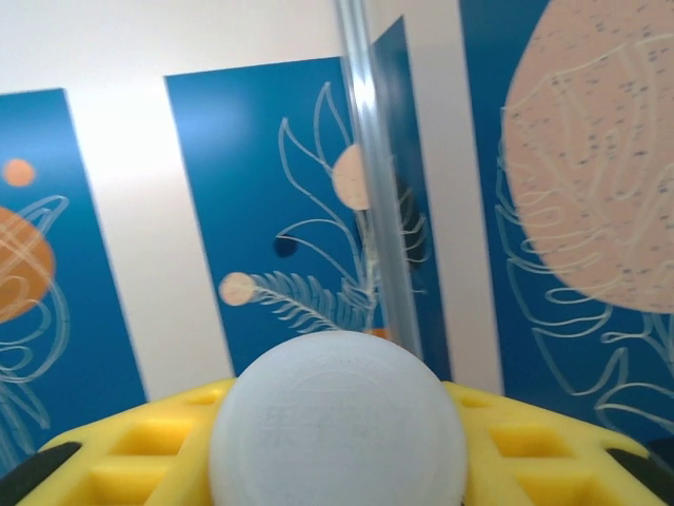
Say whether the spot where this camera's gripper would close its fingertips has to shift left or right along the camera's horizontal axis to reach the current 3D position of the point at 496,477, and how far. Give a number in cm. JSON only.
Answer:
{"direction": "right", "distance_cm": 2.2}

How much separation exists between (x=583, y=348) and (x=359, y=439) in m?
0.331

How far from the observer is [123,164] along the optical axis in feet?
1.805

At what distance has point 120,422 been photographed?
71 millimetres

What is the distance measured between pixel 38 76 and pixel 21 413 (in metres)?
0.442

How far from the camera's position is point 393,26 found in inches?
20.31

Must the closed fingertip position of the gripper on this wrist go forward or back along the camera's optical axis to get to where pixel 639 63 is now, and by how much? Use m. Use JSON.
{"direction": "forward", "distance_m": 0.147}

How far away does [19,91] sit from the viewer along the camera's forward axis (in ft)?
1.678

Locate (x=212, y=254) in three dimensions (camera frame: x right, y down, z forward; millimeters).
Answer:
(-176, 2, 594)

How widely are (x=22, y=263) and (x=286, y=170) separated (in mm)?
369

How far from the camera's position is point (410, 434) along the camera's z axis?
0.204 feet

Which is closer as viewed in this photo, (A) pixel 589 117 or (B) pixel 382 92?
(A) pixel 589 117

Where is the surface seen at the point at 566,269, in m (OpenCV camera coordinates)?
(0.184, 0.013, 0.327)

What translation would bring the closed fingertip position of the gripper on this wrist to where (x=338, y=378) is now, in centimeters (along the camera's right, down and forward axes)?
(-0.1, -1.3, -2.6)

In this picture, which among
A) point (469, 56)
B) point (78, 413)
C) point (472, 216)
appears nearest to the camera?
point (469, 56)

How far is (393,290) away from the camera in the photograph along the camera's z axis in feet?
2.151

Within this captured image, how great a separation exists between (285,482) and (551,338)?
1.190 ft

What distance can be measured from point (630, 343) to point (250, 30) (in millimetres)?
573

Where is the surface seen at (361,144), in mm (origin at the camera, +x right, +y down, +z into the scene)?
(41, -163, 626)

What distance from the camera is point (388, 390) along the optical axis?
2.63 inches

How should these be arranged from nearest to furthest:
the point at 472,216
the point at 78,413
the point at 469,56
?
the point at 469,56 → the point at 472,216 → the point at 78,413

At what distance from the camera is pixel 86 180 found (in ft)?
1.774

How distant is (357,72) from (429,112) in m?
0.173

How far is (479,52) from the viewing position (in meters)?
0.372

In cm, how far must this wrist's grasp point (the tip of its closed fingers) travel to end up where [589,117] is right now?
28.3

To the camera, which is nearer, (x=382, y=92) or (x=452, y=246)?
(x=452, y=246)

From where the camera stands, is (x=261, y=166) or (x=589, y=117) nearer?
(x=589, y=117)
